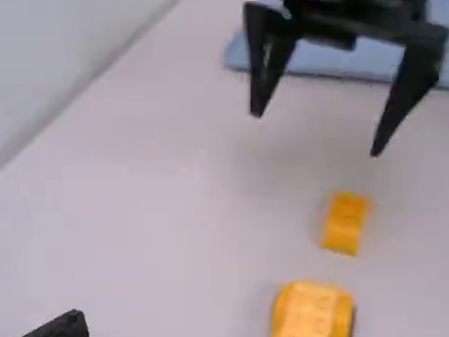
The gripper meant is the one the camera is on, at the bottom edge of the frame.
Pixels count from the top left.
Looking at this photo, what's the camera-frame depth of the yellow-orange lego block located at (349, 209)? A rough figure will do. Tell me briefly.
Close to 35 centimeters.
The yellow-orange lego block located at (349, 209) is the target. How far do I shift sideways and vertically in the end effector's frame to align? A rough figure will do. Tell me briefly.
Move the gripper 6 centimeters right and 10 centimeters down.
